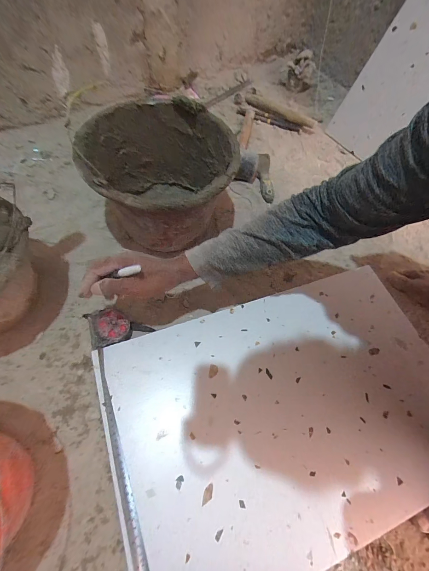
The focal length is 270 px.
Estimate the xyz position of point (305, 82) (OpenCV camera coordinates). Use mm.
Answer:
(337, -747, 981)

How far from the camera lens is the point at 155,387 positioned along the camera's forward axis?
44.4cm

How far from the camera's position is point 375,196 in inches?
11.26

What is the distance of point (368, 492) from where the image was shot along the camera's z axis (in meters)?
0.406

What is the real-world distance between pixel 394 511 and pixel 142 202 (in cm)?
60.0

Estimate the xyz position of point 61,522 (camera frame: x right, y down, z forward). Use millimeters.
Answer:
(-216, 336, 378)

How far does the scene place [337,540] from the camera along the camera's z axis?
0.374 m

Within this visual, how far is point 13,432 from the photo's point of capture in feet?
1.392

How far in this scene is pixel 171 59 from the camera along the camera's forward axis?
2.753ft

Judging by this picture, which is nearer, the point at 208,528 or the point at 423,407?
the point at 208,528

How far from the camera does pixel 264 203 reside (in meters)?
0.684

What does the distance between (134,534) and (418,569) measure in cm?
41.1

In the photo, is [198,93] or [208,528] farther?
[198,93]

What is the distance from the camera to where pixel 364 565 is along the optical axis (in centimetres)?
38.1

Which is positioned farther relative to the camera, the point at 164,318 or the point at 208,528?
the point at 164,318

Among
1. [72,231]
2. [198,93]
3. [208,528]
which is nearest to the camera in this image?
[208,528]

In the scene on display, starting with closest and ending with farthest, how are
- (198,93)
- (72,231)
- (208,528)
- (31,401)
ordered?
(208,528) → (31,401) → (72,231) → (198,93)

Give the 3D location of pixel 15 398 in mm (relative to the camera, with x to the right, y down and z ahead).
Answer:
(-333, 190, 445)

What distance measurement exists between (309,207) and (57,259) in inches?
20.10

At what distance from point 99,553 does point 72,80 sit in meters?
1.031

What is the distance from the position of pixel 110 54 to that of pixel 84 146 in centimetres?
48.2

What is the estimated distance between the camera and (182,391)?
0.446m

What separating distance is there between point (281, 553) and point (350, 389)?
0.854 feet
